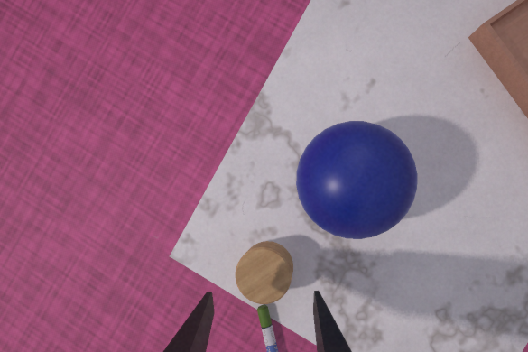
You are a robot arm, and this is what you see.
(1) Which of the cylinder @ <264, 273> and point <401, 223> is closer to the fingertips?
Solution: The cylinder @ <264, 273> is closer.
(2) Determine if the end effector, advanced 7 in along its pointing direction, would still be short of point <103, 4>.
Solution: No
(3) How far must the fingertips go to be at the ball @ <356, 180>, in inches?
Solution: 3 in from the fingertips.
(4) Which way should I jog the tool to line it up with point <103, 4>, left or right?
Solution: Hmm, left.
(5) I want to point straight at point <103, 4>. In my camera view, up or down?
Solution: Direction: up.
